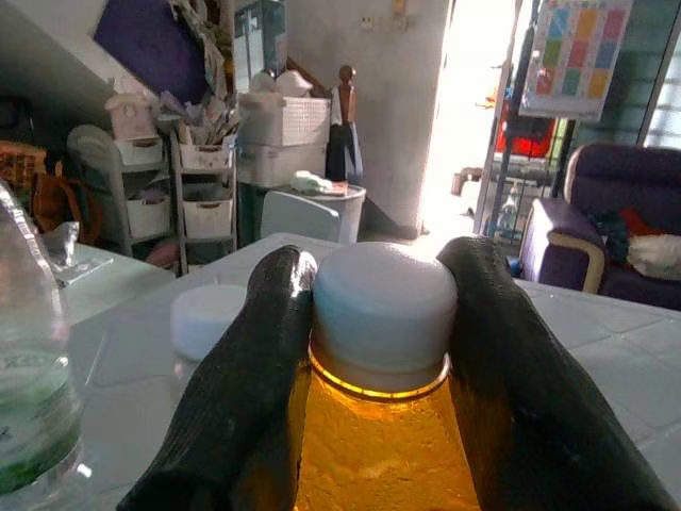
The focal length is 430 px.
Operator: Estimate the white cap located at 384,300's real width, not how big it looks in the image. A rough figure will do.
Robot: About 25 millimeters
